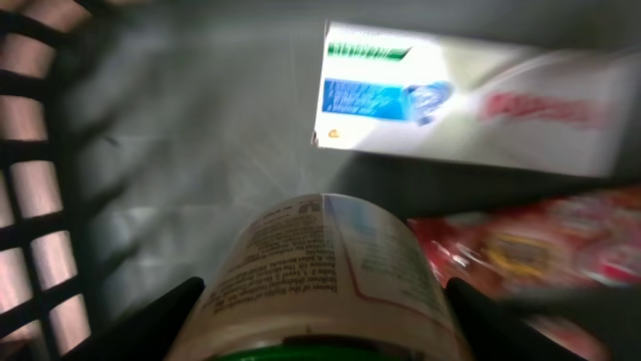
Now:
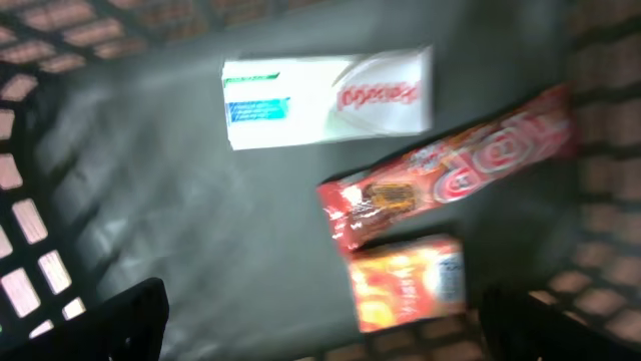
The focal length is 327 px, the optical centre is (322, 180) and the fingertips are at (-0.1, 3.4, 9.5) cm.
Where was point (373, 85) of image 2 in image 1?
[539, 96]
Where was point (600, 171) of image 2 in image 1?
out of view
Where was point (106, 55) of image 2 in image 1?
out of view
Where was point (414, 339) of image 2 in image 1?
out of view
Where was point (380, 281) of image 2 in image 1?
out of view
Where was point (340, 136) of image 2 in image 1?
[470, 158]
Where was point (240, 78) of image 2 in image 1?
[349, 50]
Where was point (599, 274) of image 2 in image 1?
out of view
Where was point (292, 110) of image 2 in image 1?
[413, 110]
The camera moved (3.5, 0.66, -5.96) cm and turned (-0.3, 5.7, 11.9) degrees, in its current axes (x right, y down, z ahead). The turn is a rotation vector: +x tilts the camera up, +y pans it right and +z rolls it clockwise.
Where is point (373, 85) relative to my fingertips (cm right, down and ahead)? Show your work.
In image 1: (539, 96)
Lens distortion: small
Without the rotation = (539, 96) rotated by (0.3, -5.7, -11.9) degrees = (475, 61)
Shift in x = 475 − 373 = 102 px
Pixels from centre = 475 − 322 = 153 px
Depth = (focal length × move right − pixels from centre × move ahead) ÷ shift = (327 × 3.5 − 153 × (-5.96)) ÷ 102 = (1144.5 − (-911.88)) ÷ 102 = 2056.38 ÷ 102 = 20.2 cm
Right of the camera = (x − centre x) × depth ÷ focal length = (373 − 322) × 20.2 ÷ 327 = 3.2 cm
Down from the camera = (y − centre y) × depth ÷ focal length = (85 − 180) × 20.2 ÷ 327 = -5.9 cm
Offset = (right, down, depth) − fingertips = (3.2, -5.9, 20.2) − (-0.1, 3.4, 9.5) = (3.3, -9.3, 10.7) cm
Between the fingers? no
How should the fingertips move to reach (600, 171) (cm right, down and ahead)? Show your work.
In image 1: out of view, so can't triangulate
Depth ≈ 21.6 cm
Right of the camera ≈ 18.6 cm
Down from the camera ≈ -0.6 cm
Offset = (right, down, depth) − fingertips = (18.6, -0.6, 21.6) − (-0.1, 3.4, 9.5) = (18.7, -4.0, 12.1) cm
Between the fingers? no
